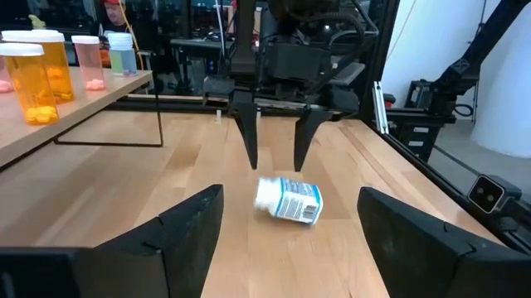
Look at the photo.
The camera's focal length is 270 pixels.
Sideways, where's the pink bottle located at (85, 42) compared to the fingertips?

Probably 24.0 cm to the left.

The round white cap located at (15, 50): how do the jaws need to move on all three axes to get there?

20.9 cm to the left, 5.9 cm up and 12.7 cm forward to reach the round white cap located at (15, 50).

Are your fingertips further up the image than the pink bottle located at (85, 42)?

No.

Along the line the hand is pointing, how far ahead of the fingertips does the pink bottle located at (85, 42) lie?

Still 26.4 cm.

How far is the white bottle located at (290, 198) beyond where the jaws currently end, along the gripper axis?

Still 18.8 cm.

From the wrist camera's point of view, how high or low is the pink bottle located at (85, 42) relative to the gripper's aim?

Approximately 7.0 cm up.

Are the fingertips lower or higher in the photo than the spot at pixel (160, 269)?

The fingertips are higher in the photo.

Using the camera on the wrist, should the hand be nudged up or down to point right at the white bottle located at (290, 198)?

Move the hand down.

